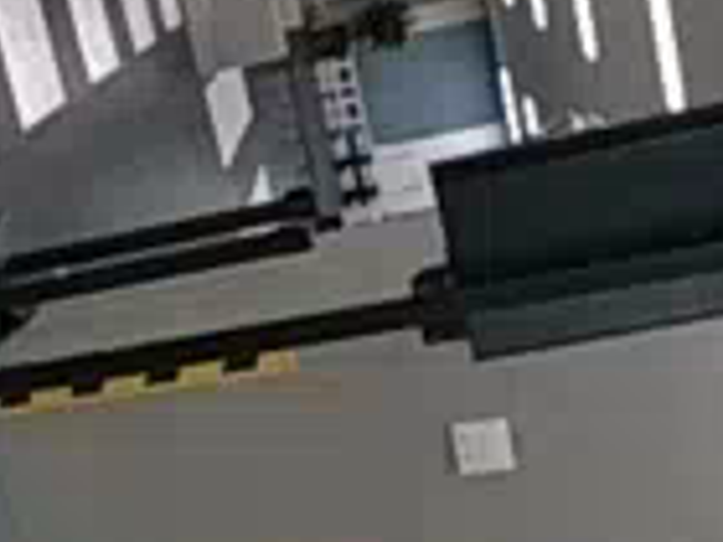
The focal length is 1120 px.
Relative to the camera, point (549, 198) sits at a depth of 184 centimetres.
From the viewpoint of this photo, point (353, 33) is 1292 centimetres away.
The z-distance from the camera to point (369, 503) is 275 centimetres.
